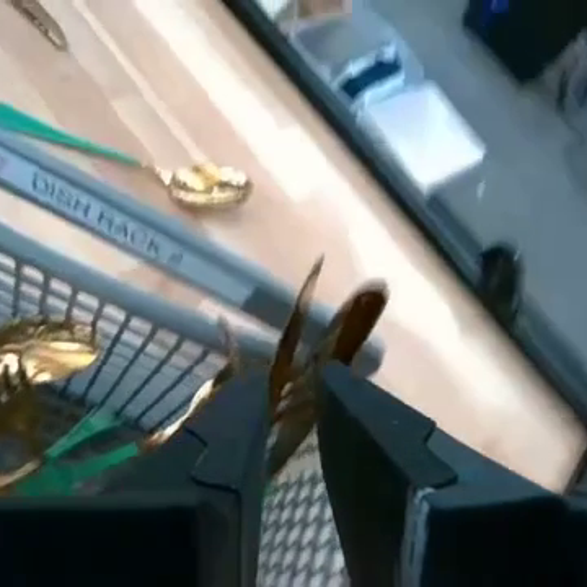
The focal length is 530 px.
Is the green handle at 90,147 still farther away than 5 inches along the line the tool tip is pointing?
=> Yes.
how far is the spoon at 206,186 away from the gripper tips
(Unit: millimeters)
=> Around 342 millimeters to the spoon at 206,186.
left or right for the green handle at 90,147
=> Hmm, left.
